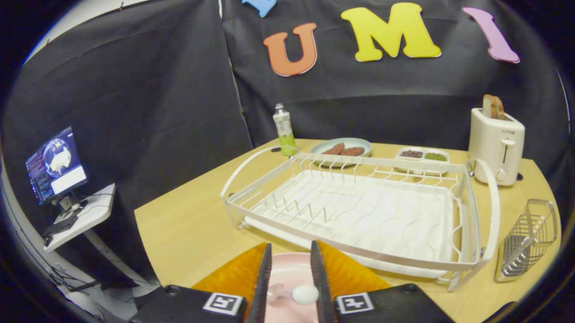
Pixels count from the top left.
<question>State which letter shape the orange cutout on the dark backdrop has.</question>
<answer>The letter U</answer>
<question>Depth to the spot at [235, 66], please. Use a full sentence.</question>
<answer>The spot at [235, 66] is at a depth of 95.2 centimeters.</answer>
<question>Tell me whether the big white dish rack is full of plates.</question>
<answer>No, it's empty</answer>
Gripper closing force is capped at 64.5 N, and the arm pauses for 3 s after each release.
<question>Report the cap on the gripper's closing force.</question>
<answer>64.5 N</answer>
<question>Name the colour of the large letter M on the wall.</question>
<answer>Yellow</answer>
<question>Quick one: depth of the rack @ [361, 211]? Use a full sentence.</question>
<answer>The camera is separated from the rack @ [361, 211] by 33.0 centimeters.</answer>
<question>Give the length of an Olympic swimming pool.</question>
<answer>50 metres</answer>
